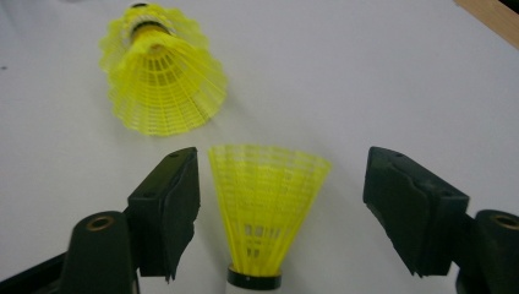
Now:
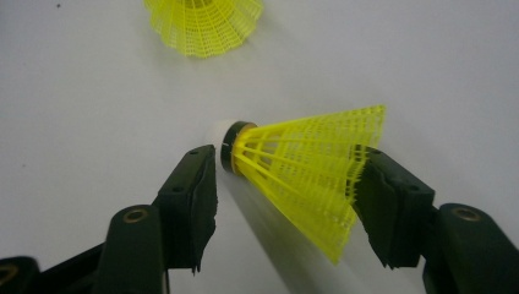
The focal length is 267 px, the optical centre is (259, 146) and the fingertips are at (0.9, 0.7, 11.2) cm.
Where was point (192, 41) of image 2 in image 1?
[155, 119]
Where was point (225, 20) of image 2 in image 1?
[189, 98]
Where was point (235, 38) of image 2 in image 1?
[198, 117]
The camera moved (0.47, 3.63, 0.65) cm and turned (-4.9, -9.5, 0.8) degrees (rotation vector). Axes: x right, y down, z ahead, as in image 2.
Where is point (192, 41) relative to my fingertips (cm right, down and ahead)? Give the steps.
In image 1: (155, 119)
Lens distortion: small
With the camera's turn undone = (155, 119) rotated by (4.9, 9.5, -0.8) degrees = (202, 99)
Parallax in y = 99 - 41 = 58 px
Pixels from centre = 99 - 146 = -47 px
Depth = (focal length * move down - pixels from centre * move ahead) / parallax = (267 * 3.63 - (-47) * 0.65) / 58 = (969.21 - (-30.55)) / 58 = 999.76 / 58 = 17.2 cm
Right of the camera = (x - centre x) * depth / focal length = (192 - 259) * 17.2 / 267 = -4.3 cm
Down from the camera = (y - centre y) * depth / focal length = (41 - 146) * 17.2 / 267 = -6.8 cm
From the fingertips = (right, down, depth) - fingertips = (-4.3, -6.8, 17.2) - (0.9, 0.7, 11.2) = (-5.2, -7.5, 6.0) cm
Between the fingers? no
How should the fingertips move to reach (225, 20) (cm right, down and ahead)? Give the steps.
In image 1: (189, 98)
Lens distortion: small
With the camera's turn undone = (189, 98) rotated by (4.9, 9.5, -0.8) degrees = (233, 76)
Parallax in y = 76 - 20 = 56 px
Pixels from centre = 76 - 146 = -70 px
Depth = (focal length * move down - pixels from centre * move ahead) / parallax = (267 * 3.63 - (-70) * 0.65) / 56 = (969.21 - (-45.5)) / 56 = 1014.71 / 56 = 18.1 cm
Right of the camera = (x - centre x) * depth / focal length = (225 - 259) * 18.1 / 267 = -2.3 cm
Down from the camera = (y - centre y) * depth / focal length = (20 - 146) * 18.1 / 267 = -8.5 cm
From the fingertips = (right, down, depth) - fingertips = (-2.3, -8.5, 18.1) - (0.9, 0.7, 11.2) = (-3.2, -9.2, 6.9) cm
Between the fingers? no
